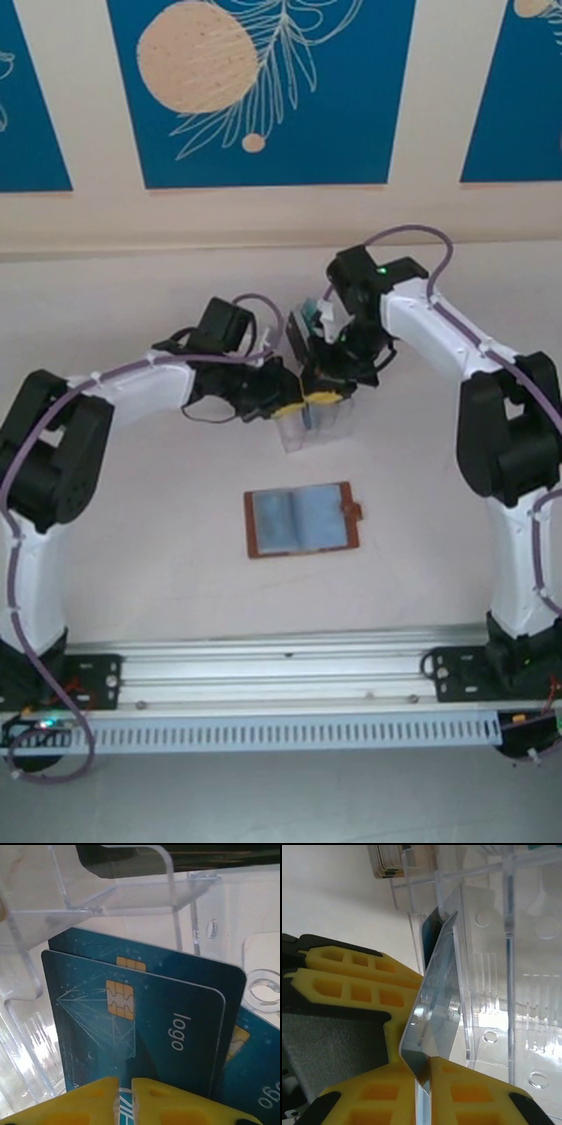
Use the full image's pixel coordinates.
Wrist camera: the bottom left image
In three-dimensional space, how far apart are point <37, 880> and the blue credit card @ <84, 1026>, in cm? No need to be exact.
about 7 cm

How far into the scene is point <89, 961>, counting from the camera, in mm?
about 79 mm

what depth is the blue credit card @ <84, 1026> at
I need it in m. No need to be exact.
about 0.09 m

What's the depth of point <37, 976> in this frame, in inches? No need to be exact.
about 5 in

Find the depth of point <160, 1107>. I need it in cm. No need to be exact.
about 7 cm

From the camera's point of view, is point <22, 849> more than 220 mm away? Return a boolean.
false

